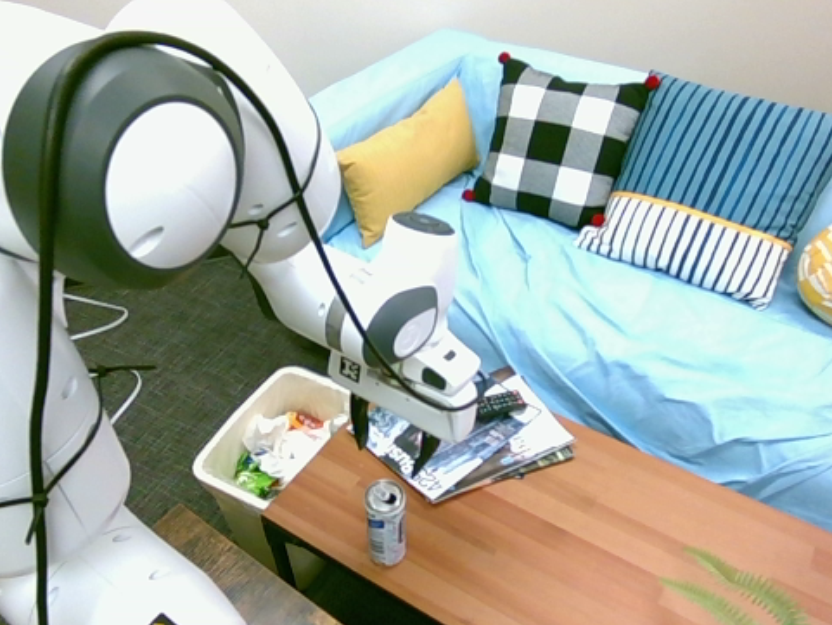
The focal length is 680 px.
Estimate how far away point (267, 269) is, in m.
0.65
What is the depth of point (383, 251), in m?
0.68
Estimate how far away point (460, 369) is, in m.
0.77
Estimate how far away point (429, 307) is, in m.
0.68
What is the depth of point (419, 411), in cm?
82.2
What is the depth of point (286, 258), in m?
0.49
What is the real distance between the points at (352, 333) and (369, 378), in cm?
19.6
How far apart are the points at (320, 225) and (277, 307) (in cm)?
23.6
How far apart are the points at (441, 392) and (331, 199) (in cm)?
34.7
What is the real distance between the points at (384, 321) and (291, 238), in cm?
19.4
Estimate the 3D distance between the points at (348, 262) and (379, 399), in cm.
22.2
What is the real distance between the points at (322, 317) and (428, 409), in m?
0.20
